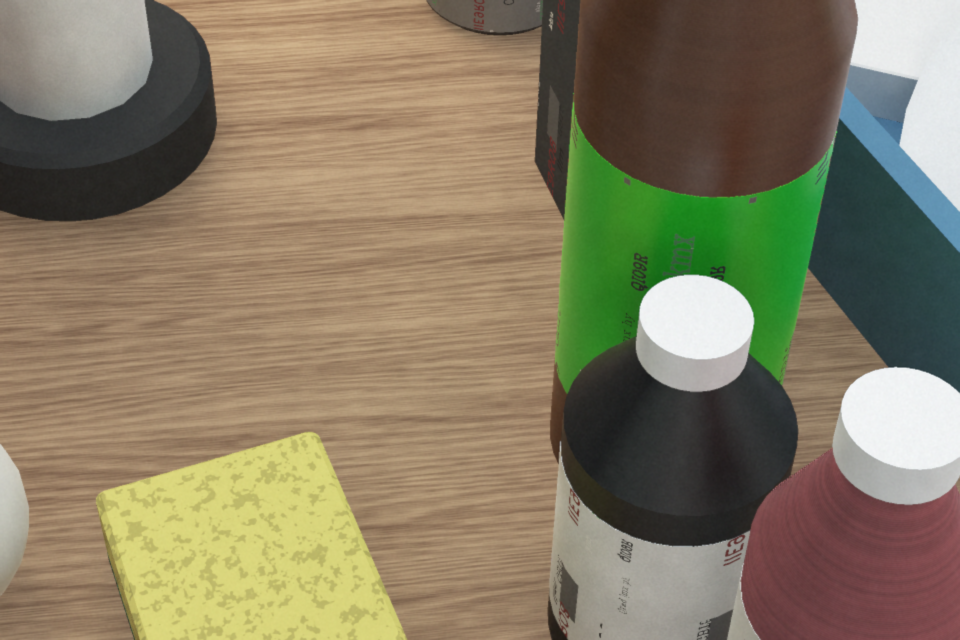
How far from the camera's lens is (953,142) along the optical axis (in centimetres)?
72.5

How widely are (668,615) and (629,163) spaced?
0.131 metres

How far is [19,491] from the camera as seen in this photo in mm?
572

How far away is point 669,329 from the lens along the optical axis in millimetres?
489

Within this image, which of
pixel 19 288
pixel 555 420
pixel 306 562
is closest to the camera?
pixel 306 562

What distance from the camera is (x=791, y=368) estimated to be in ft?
2.201

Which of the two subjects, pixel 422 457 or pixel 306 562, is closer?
pixel 306 562

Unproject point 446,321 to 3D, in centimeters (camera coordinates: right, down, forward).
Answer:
(-1.2, 0.1, 68.3)

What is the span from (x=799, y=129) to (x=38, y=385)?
0.976ft

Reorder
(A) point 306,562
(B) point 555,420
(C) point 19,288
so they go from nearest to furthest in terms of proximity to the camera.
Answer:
1. (A) point 306,562
2. (B) point 555,420
3. (C) point 19,288

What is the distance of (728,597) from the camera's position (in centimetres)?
53.9

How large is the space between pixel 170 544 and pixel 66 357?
0.123 metres

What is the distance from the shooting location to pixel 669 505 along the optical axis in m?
0.502

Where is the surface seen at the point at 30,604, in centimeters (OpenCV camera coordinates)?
(-14.4, 9.1, 59.7)

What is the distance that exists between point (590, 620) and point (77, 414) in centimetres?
20.5

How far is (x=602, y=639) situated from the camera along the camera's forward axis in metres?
0.557

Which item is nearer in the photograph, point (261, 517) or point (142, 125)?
point (261, 517)

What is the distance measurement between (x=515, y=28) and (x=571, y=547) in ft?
1.017

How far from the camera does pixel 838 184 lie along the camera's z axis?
66.5cm

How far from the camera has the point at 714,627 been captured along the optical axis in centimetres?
54.7

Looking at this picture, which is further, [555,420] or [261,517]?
[555,420]

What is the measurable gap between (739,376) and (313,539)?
0.495ft

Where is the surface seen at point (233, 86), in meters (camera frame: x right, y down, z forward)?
(-0.102, -0.096, 0.770)
